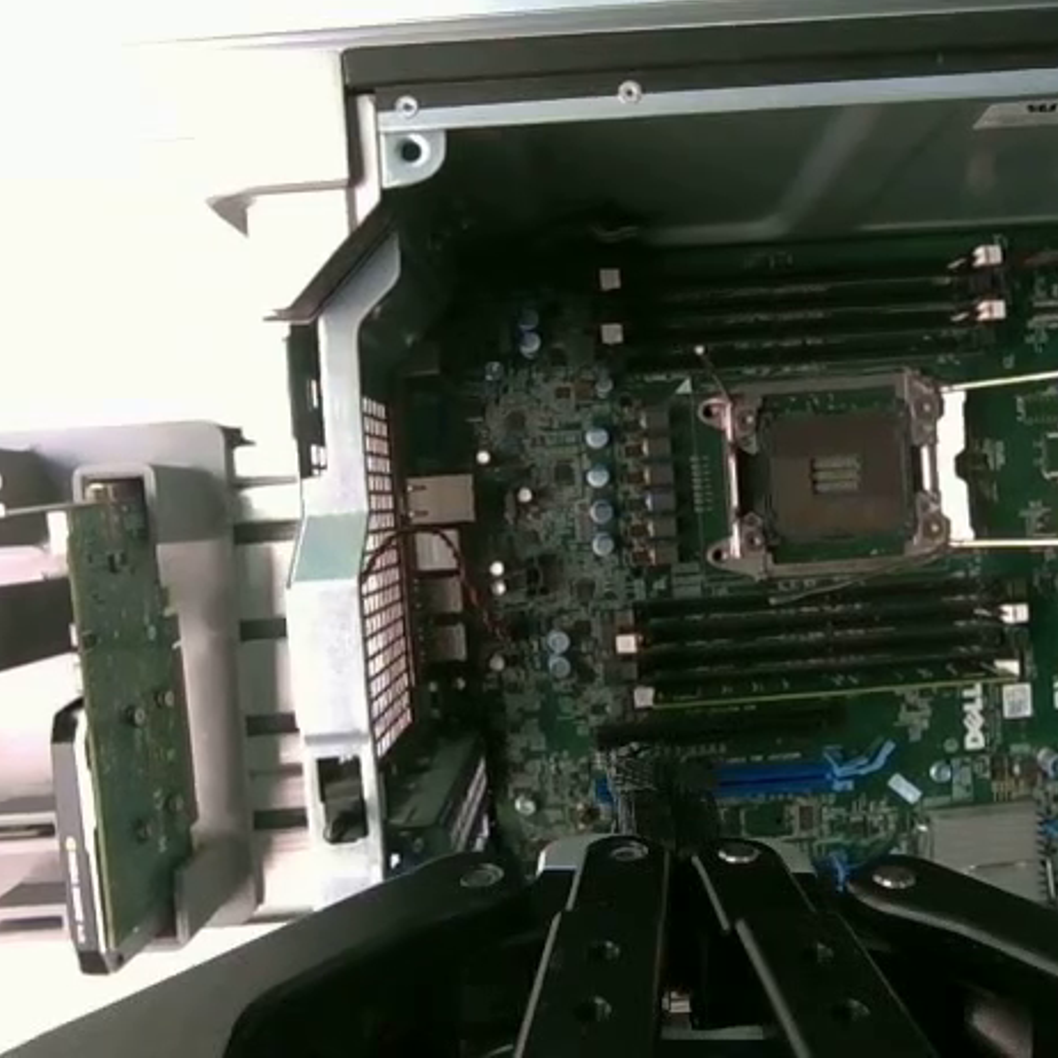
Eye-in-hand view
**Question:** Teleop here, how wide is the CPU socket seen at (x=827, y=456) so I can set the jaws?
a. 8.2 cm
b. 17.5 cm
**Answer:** a

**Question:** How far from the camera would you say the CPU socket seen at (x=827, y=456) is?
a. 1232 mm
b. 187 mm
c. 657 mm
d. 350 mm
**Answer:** d

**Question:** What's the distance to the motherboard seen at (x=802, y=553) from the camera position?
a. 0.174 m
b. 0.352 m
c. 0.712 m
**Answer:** b

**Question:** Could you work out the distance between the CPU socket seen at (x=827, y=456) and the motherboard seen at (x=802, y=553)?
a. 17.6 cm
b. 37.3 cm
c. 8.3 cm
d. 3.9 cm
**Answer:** d

